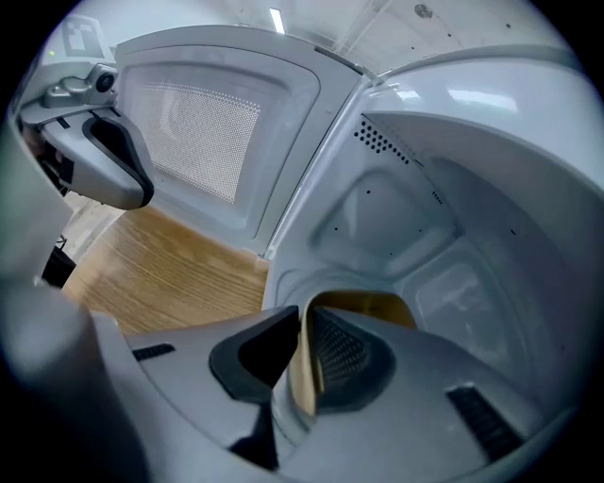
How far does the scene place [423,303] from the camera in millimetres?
206

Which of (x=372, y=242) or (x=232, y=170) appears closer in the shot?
(x=232, y=170)

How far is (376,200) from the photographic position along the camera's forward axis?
0.492 feet

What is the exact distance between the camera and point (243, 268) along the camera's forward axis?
0.20m

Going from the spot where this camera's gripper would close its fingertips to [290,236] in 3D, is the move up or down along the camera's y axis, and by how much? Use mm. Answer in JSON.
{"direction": "up", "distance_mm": 53}

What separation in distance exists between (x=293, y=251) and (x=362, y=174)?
0.389 ft

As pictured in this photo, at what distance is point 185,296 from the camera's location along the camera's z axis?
5.49 inches

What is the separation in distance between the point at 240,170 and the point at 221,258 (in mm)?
127

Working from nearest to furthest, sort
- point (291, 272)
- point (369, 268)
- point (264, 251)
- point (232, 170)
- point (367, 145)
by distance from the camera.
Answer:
point (367, 145) → point (232, 170) → point (291, 272) → point (264, 251) → point (369, 268)

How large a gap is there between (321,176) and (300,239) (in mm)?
77

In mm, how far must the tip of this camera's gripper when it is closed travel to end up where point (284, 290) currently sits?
48

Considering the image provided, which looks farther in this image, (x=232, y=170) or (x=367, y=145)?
(x=232, y=170)

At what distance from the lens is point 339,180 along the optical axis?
0.383ft

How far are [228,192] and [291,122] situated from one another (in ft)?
0.35

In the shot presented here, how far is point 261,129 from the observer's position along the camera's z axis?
0.340 ft

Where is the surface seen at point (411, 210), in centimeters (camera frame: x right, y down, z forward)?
(13.2, -3.2, 15.4)

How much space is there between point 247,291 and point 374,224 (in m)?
0.20

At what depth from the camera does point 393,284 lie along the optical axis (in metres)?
0.25

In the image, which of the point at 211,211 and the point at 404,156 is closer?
the point at 404,156

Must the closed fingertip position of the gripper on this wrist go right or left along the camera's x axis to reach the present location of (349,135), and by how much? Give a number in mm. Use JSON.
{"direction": "right", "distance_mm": 39}

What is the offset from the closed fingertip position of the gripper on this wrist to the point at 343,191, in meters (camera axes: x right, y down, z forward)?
(0.041, -0.095, 0.018)

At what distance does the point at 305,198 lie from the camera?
13.0 centimetres

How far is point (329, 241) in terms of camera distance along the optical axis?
195 millimetres

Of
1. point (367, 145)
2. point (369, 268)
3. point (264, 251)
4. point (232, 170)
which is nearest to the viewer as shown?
point (367, 145)

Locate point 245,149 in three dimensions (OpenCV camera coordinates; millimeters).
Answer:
(-59, -84, 119)

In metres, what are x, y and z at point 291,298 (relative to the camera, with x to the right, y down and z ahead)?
(-0.017, 0.069, 0.148)

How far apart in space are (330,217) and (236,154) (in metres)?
0.13
